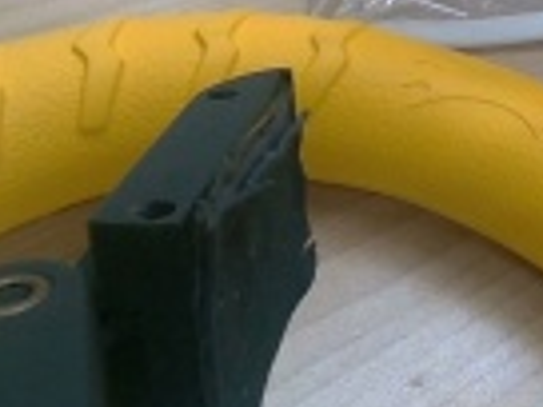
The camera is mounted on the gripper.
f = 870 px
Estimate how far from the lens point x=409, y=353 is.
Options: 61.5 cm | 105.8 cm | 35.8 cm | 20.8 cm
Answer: 20.8 cm
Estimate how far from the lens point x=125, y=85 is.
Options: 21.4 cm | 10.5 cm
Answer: 21.4 cm
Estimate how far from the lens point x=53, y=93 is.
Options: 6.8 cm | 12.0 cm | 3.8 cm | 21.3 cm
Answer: 21.3 cm
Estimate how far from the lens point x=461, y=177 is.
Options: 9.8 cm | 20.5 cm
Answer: 20.5 cm
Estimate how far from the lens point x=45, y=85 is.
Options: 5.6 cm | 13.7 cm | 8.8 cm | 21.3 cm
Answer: 21.3 cm
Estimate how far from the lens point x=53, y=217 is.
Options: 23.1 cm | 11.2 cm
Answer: 23.1 cm
